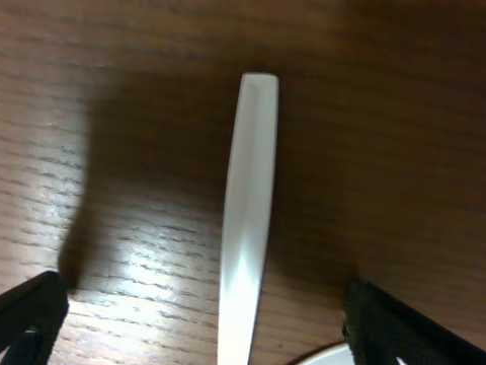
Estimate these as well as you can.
The horizontal and vertical correction to target the white utensil handle @ (248, 204) is 12mm to the right and 29mm up.
Counting only the direction the gripper points, the white utensil handle @ (248, 204) is ahead of the jaw tips by 6mm.
